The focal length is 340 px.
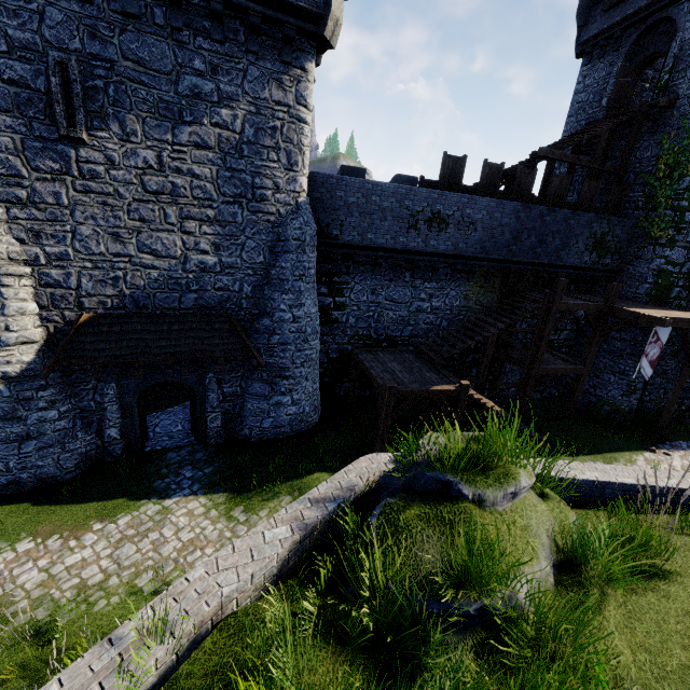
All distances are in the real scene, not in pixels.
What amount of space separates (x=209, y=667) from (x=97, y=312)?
10733 mm

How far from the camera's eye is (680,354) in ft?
59.5

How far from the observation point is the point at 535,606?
11.8 ft

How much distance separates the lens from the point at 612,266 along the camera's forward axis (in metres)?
18.7

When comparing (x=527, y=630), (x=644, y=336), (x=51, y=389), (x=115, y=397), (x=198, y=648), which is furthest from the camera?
(x=644, y=336)

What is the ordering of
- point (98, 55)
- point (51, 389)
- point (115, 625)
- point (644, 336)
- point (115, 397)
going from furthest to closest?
point (644, 336) > point (115, 397) > point (51, 389) > point (98, 55) > point (115, 625)

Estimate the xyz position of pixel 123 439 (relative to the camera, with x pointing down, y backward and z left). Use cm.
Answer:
(338, -1236, 794)

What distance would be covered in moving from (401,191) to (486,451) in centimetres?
1238

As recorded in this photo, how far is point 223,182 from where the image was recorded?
1094cm

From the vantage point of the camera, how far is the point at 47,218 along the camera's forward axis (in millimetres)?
9477

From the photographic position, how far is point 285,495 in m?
11.2

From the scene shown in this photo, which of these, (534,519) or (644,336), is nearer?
(534,519)

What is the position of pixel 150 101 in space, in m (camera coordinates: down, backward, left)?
(-6.72, -9.54, 5.38)

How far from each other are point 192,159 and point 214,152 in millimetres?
674

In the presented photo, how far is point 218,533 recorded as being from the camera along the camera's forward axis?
9.91m

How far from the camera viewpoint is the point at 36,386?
1030cm

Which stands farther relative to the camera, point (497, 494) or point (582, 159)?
point (582, 159)

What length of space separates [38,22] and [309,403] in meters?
13.1

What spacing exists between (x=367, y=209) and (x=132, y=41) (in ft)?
28.6

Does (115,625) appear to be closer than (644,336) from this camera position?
Yes

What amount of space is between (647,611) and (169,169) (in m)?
13.5

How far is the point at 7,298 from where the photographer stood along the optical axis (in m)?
9.45

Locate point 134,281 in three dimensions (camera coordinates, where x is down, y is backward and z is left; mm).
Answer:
(-1982, -10844, 6625)
